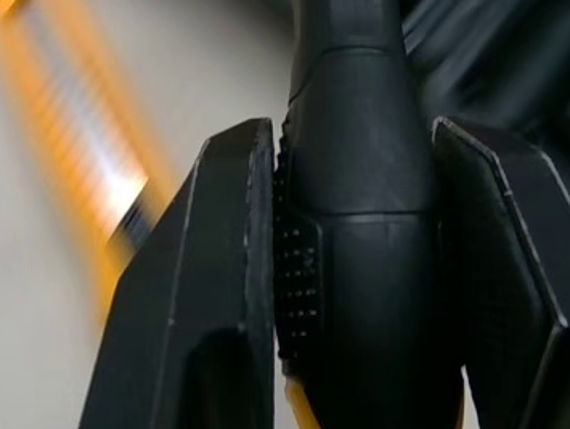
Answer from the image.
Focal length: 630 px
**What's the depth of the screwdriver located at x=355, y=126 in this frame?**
81 millimetres

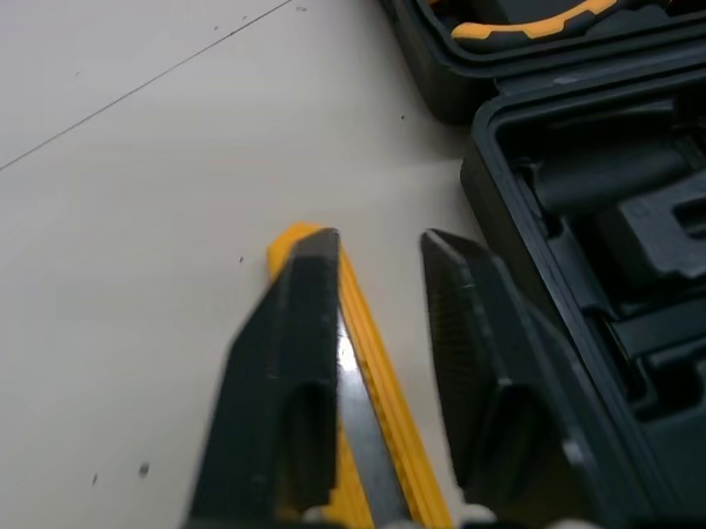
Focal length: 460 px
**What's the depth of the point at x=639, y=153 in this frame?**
155 millimetres

